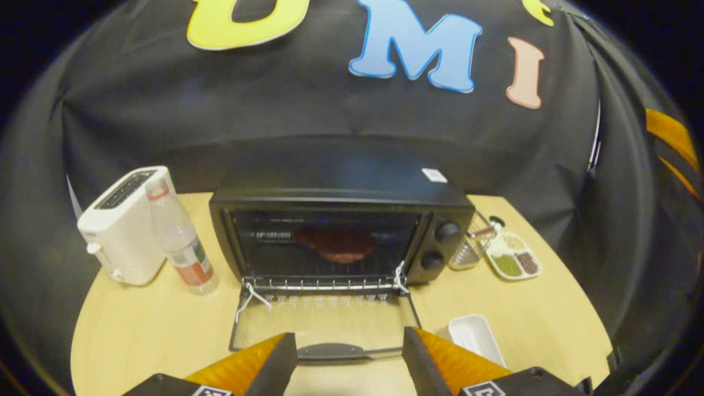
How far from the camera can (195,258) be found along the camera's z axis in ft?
0.914

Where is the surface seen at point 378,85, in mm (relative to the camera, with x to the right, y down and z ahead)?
(65, -312, 526)

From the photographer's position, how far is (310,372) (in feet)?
0.750

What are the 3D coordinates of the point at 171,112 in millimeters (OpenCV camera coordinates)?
(-444, -266, 448)

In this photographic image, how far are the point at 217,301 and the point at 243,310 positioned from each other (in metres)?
0.054

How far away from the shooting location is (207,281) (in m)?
0.307

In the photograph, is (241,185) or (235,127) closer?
(241,185)

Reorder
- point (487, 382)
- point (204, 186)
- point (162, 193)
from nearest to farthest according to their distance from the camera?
1. point (487, 382)
2. point (162, 193)
3. point (204, 186)

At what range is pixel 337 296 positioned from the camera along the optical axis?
34.5 centimetres

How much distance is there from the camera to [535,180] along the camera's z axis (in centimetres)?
73.9

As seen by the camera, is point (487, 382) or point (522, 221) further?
point (522, 221)

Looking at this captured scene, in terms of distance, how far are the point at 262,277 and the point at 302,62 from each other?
0.509 meters

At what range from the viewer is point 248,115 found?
1.678 ft

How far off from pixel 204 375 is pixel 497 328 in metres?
0.418

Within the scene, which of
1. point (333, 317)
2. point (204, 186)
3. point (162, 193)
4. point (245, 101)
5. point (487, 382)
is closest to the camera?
point (487, 382)

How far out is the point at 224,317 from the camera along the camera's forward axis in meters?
0.284

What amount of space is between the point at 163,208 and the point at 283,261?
0.205 metres

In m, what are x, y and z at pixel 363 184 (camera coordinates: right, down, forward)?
(0.015, -0.020, 0.311)

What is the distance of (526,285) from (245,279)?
54.1 centimetres

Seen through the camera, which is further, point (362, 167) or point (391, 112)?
point (391, 112)

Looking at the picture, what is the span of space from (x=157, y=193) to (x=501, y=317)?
56.9cm

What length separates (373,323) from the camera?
0.307 metres

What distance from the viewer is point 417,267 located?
1.138ft
